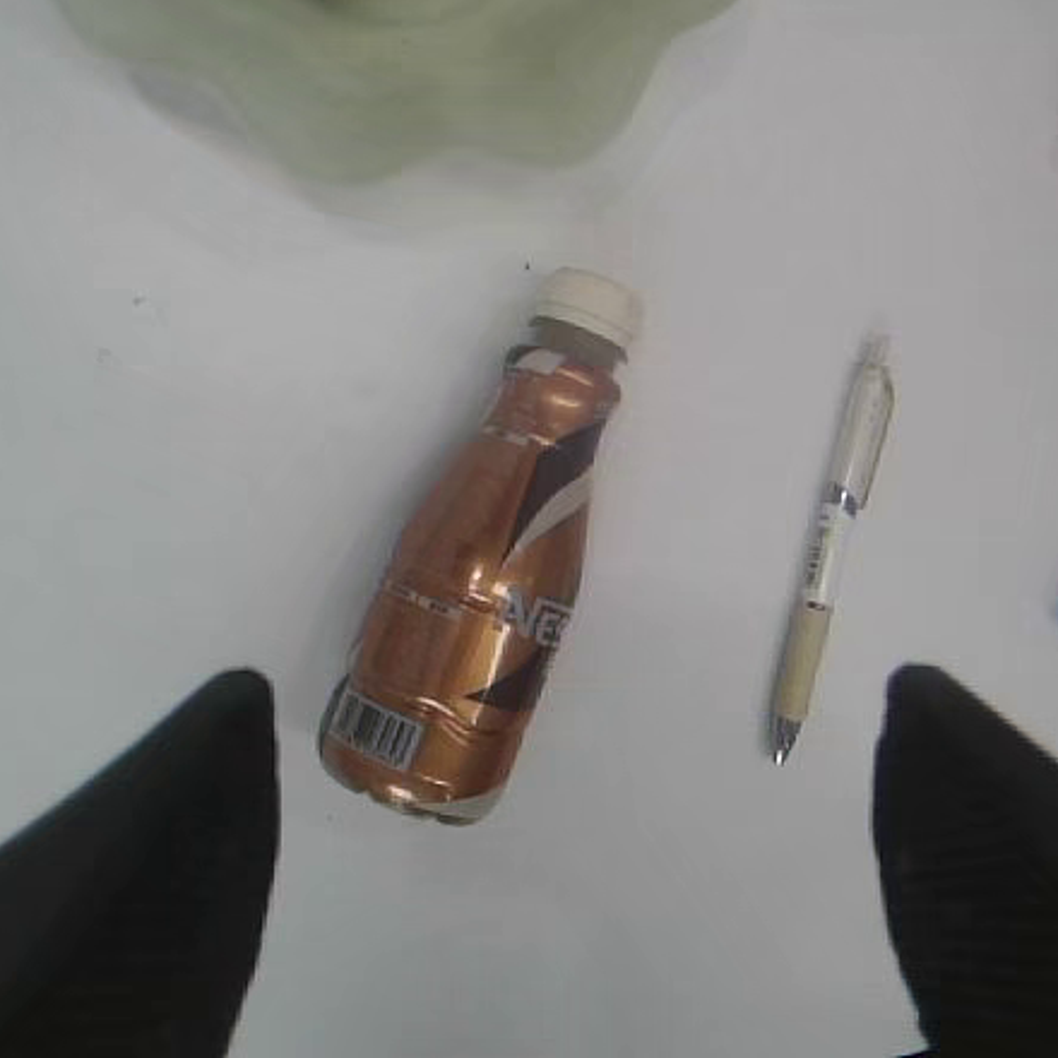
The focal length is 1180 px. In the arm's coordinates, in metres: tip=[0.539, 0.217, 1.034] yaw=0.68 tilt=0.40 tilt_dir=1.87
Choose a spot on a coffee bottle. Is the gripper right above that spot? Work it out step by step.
Coffee bottle: pixel (479, 566)
Going straight down, the gripper lands at: (445, 555)
Gap right in the image ≈ 0.009 m
Gap up in the image ≈ -0.003 m
Image right, in the arm's axes = (cos(yaw), sin(yaw)) = (cos(0.68), sin(0.68)) = (0.778, 0.629)
Image up, in the arm's axes = (-sin(yaw), cos(yaw)) = (-0.629, 0.778)
Move = gap right · image right + gap up · image up = 0.009 · (0.778, 0.629) + (-0.003) · (-0.629, 0.778) = (0.009, 0.003) m
Target = tip + move = (0.539, 0.217) + (0.009, 0.003) = (0.548, 0.220) m
Distance to move = √(0.009² + 0.003²) = 0.009 m
Lined up (within 0.02 m)? 0.009 < 0.02, so yes
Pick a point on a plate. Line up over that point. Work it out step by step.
Plate: pixel (508, 73)
Going straight down, the gripper lands at: (445, 555)
Gap right in the image ≈ 0.021 m
Gap up in the image ≈ 0.152 m
Image right, in the arm's axes = (cos(yaw), sin(yaw)) = (cos(0.68), sin(0.68)) = (0.778, 0.629)
Image up, in the arm's axes = (-sin(yaw), cos(yaw)) = (-0.629, 0.778)
Move = gap right · image right + gap up · image up = 0.021 · (0.778, 0.629) + 0.152 · (-0.629, 0.778) = (-0.079, 0.131) m
Target = tip + move = (0.539, 0.217) + (-0.079, 0.131) = (0.460, 0.348) m
Distance to move = √((-0.079)² + 0.131²) = 0.153 m
Already lined up (within 0.02 m)? 0.153 ≥ 0.02, so no
